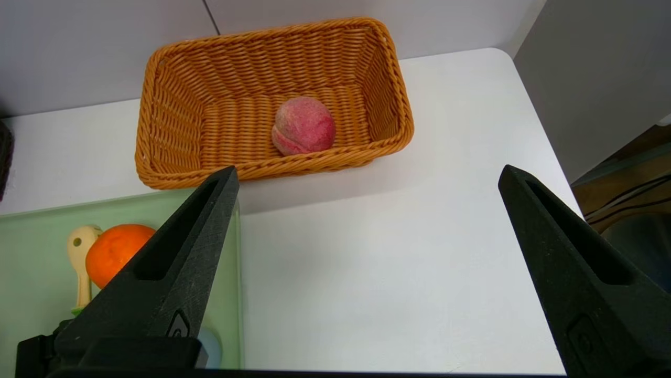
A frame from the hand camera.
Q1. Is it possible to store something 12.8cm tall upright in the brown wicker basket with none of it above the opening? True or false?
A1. False

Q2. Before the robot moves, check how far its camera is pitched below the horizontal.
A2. 65 degrees

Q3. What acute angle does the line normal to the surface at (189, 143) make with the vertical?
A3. 65 degrees

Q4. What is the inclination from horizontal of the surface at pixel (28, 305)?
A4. 0 degrees

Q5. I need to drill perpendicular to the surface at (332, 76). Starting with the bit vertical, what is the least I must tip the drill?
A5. 69 degrees

